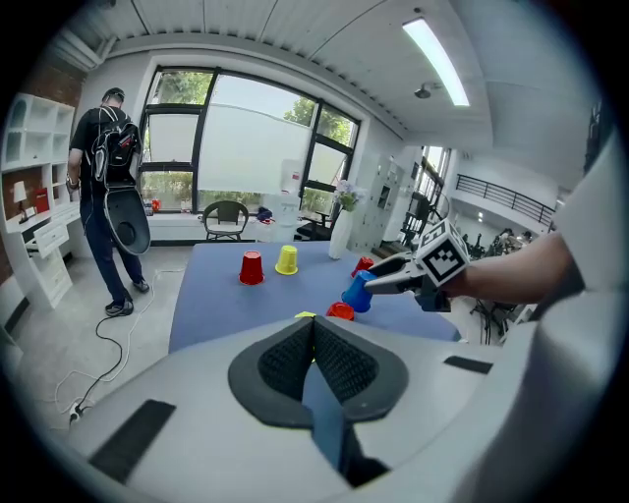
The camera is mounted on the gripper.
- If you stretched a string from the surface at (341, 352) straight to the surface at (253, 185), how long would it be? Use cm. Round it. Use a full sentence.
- The distance separating the surface at (341, 352) and the surface at (253, 185) is roughly 251cm.
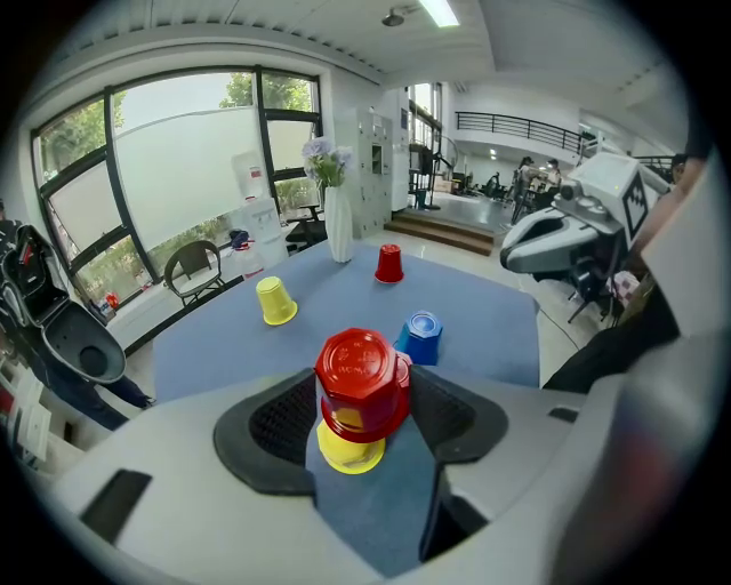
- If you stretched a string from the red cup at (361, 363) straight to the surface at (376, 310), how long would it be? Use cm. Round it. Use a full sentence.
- The distance separating the red cup at (361, 363) and the surface at (376, 310) is roughly 26cm.
